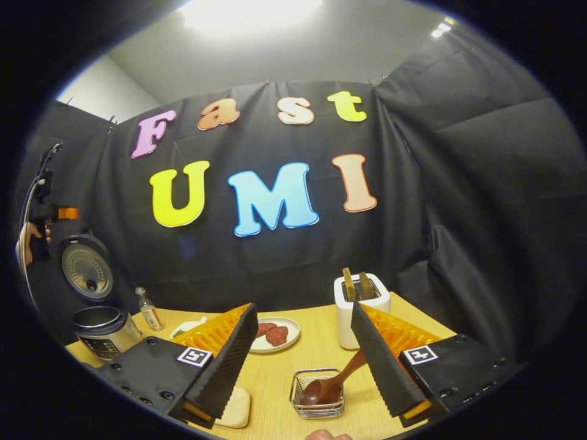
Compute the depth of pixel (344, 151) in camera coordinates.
Around 855 mm.
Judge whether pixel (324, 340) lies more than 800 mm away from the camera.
No.
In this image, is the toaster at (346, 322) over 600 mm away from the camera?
No.
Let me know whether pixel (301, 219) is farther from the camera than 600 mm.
Yes.
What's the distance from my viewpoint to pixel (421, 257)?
Around 745 mm.
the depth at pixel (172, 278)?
Around 721 mm.
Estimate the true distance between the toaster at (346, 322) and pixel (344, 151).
Around 811 mm.
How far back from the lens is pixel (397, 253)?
Around 794 mm.
